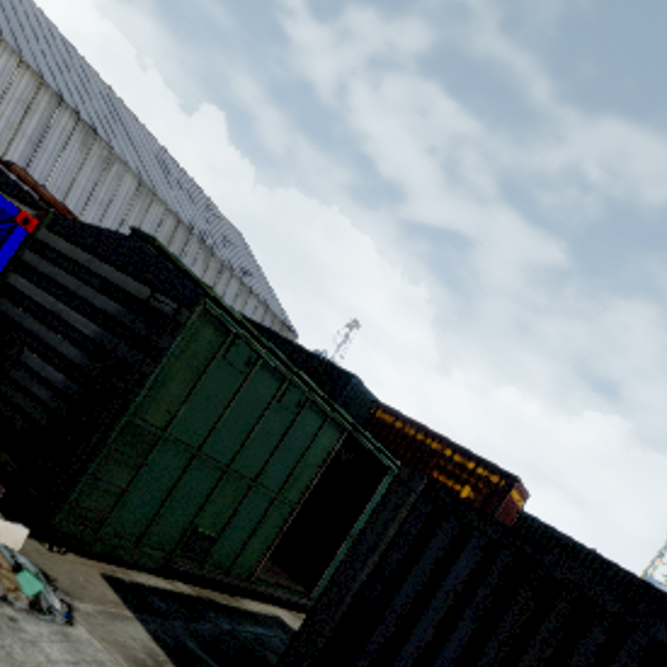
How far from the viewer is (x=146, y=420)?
30.3ft

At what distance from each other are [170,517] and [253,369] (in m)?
2.33

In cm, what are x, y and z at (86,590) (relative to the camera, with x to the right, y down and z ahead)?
(-276, 286, 828)

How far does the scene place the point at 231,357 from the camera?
9.99 m

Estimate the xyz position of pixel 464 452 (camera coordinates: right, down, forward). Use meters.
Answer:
(4.26, 4.06, 26.25)

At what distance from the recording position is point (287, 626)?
13.2 metres

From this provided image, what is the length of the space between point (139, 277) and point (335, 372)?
16816 mm

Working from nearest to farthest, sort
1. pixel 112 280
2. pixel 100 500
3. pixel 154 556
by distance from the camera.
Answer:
pixel 100 500 → pixel 112 280 → pixel 154 556

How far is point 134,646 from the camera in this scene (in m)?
7.60

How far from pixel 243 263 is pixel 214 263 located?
30.2ft

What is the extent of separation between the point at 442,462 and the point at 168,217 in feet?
91.5

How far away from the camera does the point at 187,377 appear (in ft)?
31.2

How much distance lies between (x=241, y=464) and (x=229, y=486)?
1.21 feet

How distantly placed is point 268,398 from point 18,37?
34452 mm

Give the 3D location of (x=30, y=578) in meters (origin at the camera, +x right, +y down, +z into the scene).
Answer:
(-3.09, 2.49, 7.54)

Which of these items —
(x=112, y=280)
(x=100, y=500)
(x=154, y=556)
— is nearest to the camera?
(x=100, y=500)

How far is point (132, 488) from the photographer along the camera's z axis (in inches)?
372

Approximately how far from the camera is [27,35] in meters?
40.4

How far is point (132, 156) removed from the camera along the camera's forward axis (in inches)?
1811

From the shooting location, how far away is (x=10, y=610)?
651 centimetres

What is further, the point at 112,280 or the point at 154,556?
the point at 154,556
